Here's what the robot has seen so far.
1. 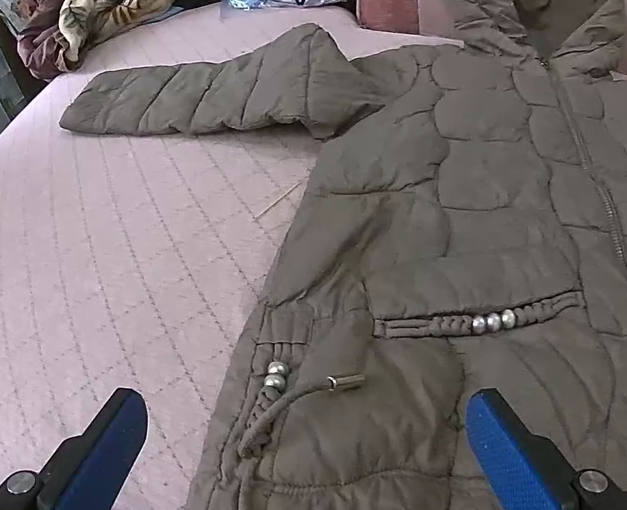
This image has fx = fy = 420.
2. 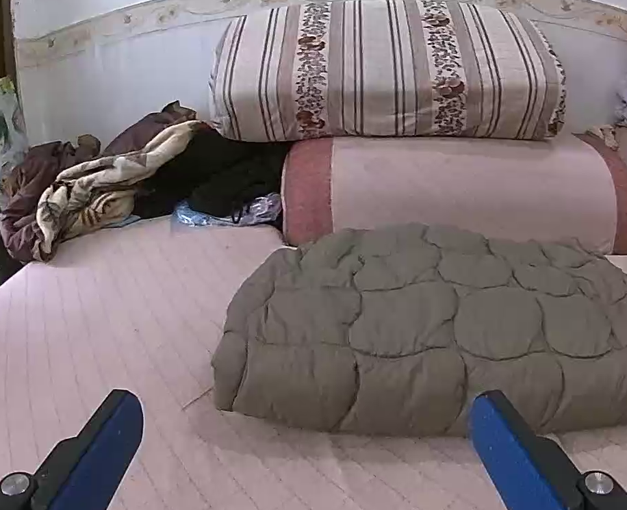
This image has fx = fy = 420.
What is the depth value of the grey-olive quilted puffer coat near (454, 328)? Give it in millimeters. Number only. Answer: 369
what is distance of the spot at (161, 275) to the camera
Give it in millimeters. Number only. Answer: 699
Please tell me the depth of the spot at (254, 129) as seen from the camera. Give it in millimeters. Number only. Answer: 884
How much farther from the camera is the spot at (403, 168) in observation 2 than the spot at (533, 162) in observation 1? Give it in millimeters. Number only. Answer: 482
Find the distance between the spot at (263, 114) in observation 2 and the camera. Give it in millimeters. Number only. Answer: 852
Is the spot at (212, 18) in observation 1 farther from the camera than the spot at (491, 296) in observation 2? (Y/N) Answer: Y
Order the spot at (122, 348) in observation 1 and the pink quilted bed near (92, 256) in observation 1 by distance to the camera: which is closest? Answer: spot at (122, 348) in observation 1
